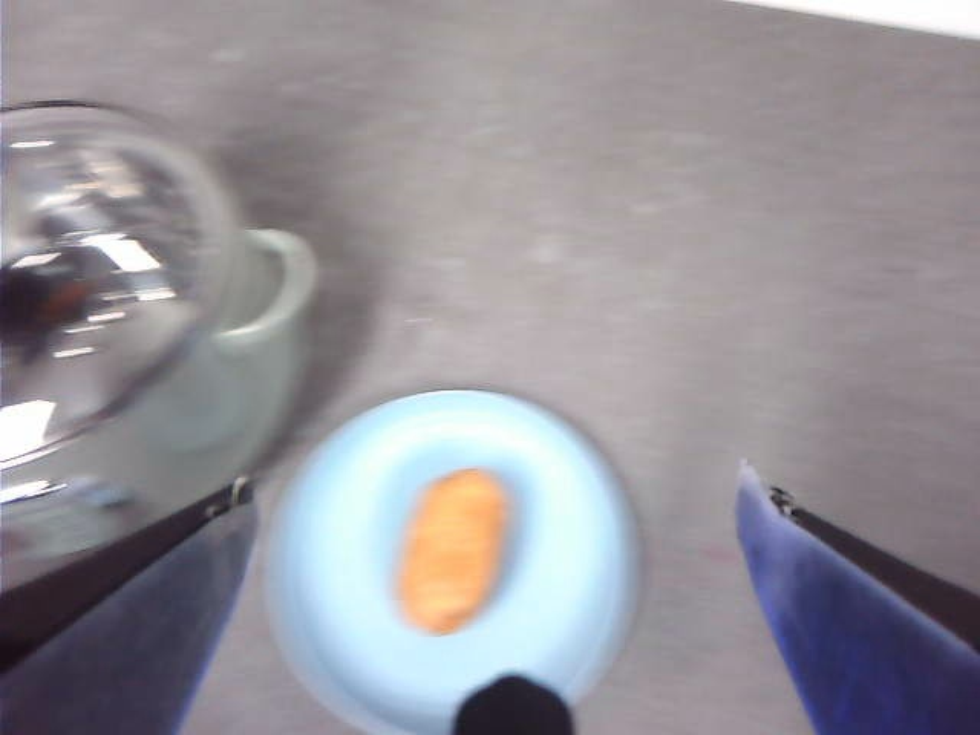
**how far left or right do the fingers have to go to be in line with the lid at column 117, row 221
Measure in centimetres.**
I'd say 24.8cm to the left.

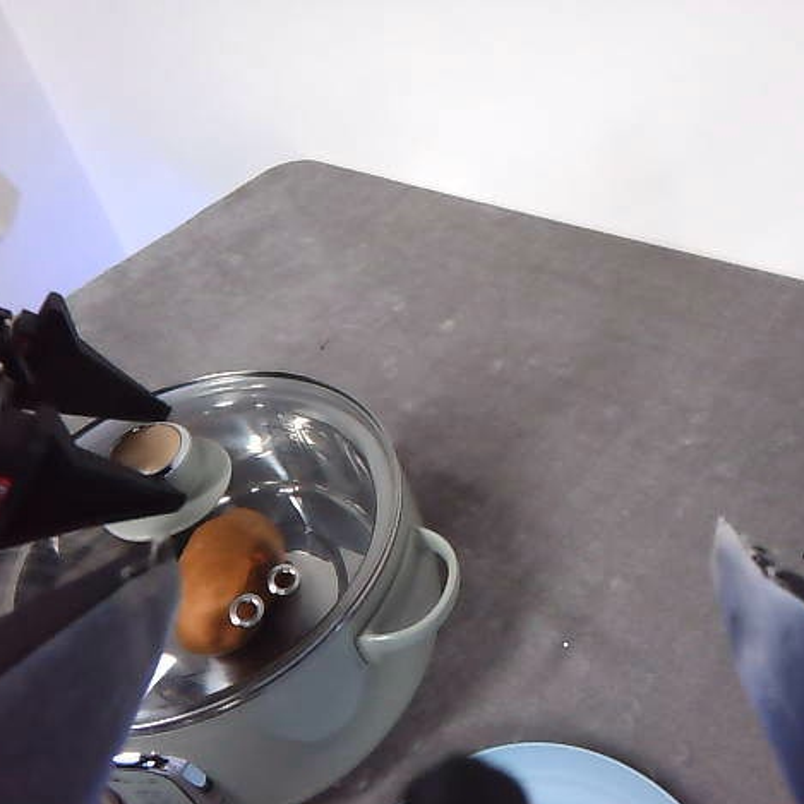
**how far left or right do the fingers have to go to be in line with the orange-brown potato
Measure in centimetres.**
I'd say 12.8cm to the left.

